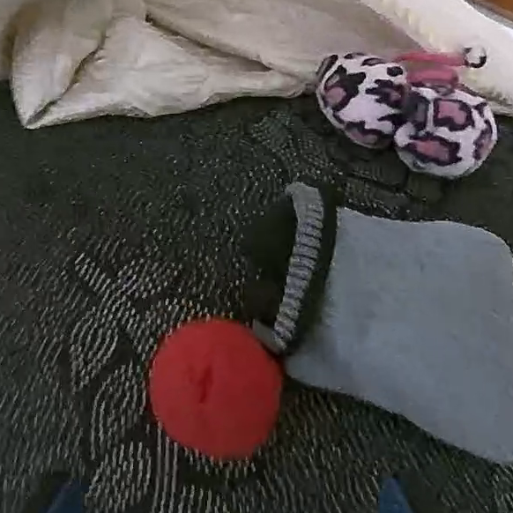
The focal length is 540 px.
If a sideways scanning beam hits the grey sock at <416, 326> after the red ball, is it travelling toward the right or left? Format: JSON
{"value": "right"}

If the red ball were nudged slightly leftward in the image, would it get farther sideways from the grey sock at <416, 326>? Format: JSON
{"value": "yes"}

